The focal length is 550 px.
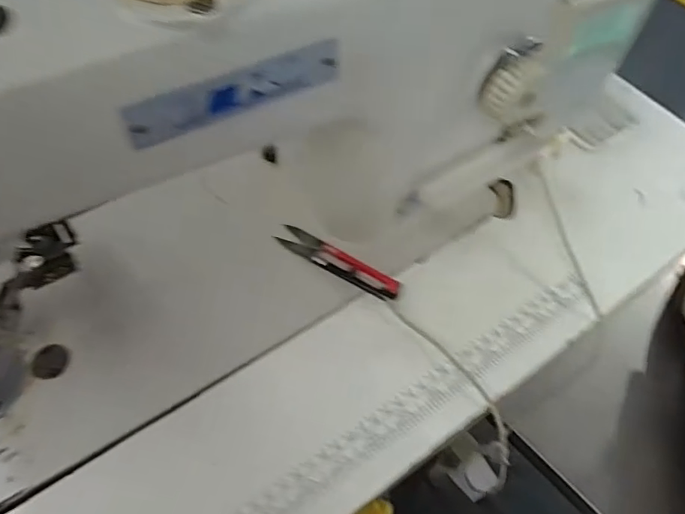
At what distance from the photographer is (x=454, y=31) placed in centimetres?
29.8

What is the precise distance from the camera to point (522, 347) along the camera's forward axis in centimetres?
38.1

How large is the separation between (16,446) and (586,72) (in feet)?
1.464

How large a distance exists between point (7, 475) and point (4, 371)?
0.214 feet

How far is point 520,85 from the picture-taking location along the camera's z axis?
32.9cm

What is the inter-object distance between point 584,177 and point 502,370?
0.678 ft

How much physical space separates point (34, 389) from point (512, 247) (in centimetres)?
35.0

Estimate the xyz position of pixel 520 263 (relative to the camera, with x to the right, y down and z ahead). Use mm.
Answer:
(136, 5, 422)

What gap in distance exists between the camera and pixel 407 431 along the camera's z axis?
13.62 inches

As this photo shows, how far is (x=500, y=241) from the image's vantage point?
43.2cm

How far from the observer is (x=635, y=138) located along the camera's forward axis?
0.509 metres

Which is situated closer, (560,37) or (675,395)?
(560,37)

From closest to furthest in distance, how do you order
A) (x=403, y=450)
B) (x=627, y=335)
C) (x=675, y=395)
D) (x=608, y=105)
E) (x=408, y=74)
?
(x=408, y=74)
(x=403, y=450)
(x=608, y=105)
(x=675, y=395)
(x=627, y=335)

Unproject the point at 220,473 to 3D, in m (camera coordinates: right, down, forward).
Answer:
(-0.073, 0.130, 0.327)

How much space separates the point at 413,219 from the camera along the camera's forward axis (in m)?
0.421

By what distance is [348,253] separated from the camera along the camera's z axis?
41.4 centimetres

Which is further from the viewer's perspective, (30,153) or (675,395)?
(675,395)

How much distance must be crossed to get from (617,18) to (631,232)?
16.8cm

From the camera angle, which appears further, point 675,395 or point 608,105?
point 675,395

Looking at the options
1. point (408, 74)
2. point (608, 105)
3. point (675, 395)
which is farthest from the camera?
point (675, 395)

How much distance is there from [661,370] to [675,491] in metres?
0.139

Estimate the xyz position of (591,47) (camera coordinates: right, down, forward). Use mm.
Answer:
(170, -143, 379)

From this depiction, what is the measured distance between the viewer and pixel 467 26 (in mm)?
300
